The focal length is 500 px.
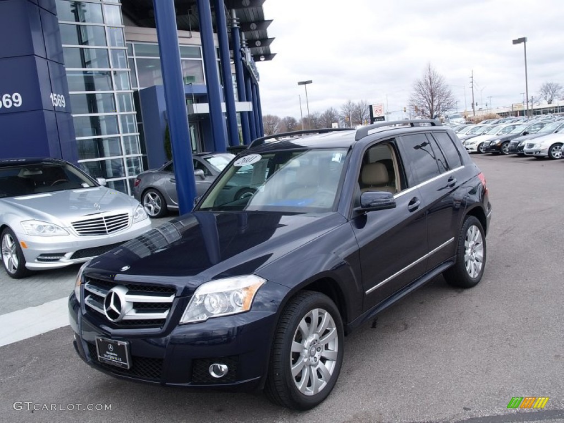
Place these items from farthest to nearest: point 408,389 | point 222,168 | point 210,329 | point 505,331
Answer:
point 222,168 > point 505,331 > point 408,389 > point 210,329

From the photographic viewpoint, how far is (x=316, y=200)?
388 centimetres

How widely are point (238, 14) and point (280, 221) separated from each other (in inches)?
1019

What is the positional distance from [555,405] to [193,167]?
21.9ft

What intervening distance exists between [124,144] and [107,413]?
15265mm

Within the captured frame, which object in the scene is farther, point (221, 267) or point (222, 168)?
point (222, 168)

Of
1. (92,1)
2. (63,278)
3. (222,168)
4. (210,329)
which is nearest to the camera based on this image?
(210,329)

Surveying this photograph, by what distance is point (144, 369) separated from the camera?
9.53ft

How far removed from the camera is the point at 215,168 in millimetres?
11195

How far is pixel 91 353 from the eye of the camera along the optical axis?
319 centimetres

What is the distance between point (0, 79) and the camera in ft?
35.7

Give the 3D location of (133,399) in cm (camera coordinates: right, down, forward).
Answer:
(-102, 129, 345)

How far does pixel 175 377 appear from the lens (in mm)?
2803

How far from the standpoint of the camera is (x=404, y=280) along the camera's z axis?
4.13m

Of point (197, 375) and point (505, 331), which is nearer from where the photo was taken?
point (197, 375)

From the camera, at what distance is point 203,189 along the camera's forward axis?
10859 mm

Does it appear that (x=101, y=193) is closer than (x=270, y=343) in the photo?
No

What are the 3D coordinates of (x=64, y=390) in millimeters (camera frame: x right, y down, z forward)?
(-1578, 1302, 3658)

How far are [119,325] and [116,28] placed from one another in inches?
651

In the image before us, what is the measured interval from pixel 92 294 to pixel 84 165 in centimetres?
1383

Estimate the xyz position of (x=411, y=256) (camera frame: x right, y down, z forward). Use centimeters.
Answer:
(107, 38, 418)

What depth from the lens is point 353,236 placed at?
3562mm

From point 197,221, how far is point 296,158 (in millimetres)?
998
